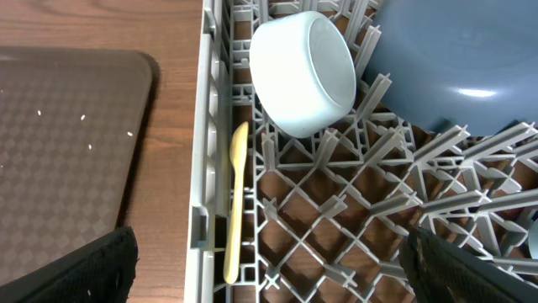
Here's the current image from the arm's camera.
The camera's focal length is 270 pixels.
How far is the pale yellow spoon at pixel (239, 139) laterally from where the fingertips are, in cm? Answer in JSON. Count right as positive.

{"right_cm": -2.9}

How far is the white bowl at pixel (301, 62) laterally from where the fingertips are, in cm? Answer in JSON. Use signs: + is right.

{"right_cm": 2.6}

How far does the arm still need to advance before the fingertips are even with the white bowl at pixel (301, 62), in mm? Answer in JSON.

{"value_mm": 148}

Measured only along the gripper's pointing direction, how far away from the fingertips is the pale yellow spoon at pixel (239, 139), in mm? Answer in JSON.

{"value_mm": 191}

